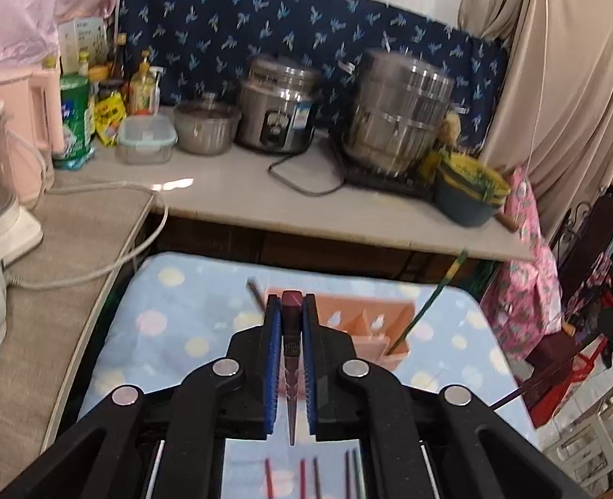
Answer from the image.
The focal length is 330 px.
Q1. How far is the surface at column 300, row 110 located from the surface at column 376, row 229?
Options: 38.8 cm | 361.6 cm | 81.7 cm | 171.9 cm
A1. 38.8 cm

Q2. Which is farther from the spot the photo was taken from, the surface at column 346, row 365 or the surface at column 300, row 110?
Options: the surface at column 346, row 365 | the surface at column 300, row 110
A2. the surface at column 300, row 110

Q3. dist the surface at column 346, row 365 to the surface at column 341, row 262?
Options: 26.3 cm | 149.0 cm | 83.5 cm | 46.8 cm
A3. 83.5 cm

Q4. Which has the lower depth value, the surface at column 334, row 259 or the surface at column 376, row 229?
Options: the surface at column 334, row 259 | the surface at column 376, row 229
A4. the surface at column 376, row 229

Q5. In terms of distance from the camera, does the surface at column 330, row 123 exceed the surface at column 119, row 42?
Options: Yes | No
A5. Yes

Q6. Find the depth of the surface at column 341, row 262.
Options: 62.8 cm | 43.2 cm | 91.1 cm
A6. 91.1 cm

